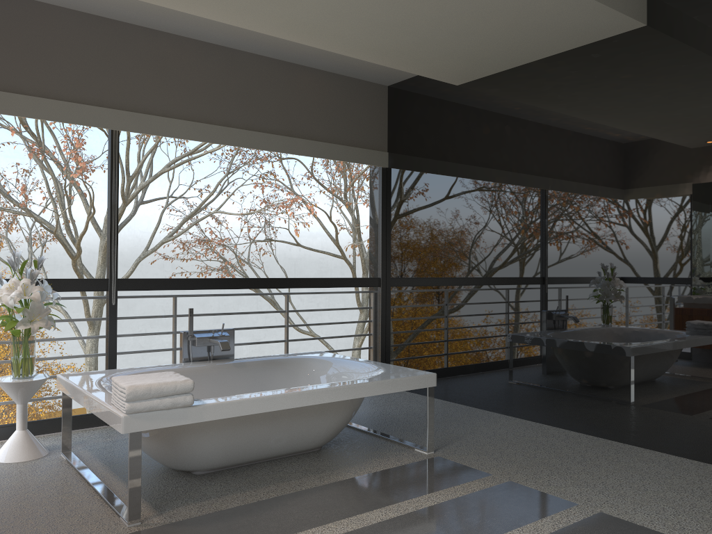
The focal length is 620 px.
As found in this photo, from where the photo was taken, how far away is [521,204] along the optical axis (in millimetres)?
4847

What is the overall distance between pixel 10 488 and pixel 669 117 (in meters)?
4.42

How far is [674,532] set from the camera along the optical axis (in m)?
2.74

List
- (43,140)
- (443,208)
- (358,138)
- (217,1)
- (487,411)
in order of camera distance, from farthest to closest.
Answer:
1. (43,140)
2. (358,138)
3. (443,208)
4. (487,411)
5. (217,1)

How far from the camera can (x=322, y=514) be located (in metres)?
2.92

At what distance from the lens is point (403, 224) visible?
595 centimetres

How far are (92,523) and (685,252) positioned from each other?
3.64 metres

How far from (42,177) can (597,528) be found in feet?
18.2

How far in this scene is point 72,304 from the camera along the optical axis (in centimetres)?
577

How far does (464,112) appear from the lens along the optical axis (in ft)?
17.6

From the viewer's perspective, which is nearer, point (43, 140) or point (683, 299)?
point (683, 299)

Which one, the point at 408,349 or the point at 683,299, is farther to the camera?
the point at 408,349

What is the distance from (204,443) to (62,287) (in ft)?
6.04

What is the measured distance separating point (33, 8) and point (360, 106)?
112 inches

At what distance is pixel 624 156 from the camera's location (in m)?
4.17

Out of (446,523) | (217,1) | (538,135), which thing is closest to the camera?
(446,523)

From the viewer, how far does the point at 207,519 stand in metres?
2.85

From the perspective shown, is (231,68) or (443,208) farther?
(443,208)

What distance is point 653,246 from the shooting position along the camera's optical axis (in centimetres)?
401

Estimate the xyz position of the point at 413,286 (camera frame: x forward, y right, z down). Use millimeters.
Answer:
(5833, 543, 246)

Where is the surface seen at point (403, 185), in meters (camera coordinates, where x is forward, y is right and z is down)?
(5.96, 0.46, -0.73)

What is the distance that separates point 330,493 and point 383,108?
4.02 m

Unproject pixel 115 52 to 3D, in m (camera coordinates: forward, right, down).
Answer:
(4.57, -1.78, -1.54)
